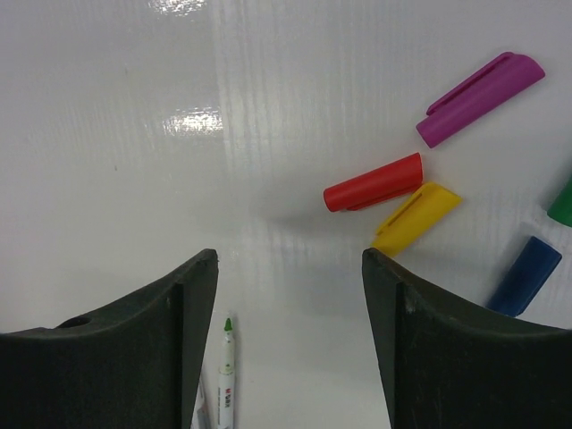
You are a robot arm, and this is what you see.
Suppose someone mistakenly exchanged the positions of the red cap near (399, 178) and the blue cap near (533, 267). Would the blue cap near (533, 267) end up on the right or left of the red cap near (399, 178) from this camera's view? Left.
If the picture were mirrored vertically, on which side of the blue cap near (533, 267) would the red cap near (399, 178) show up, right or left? Left.
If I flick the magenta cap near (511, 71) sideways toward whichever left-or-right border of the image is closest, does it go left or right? Right.
